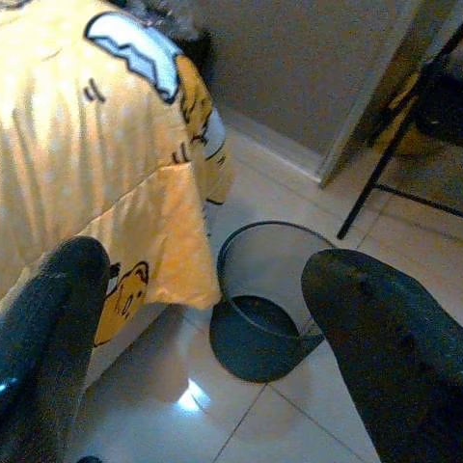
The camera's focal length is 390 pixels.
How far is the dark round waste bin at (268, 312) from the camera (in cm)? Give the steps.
Physical size ≈ 33.8 cm
Endpoints: (261, 381), (278, 221)
Size in the image = √((278 − 261)² + (381 − 221)²) = 161 px
Distance from the camera = focal length × physical size / size in the image = 390 × 33.8 / 161 = 81.9 cm
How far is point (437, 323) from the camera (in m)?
0.064
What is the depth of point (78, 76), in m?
0.383
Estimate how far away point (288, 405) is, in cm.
79.6
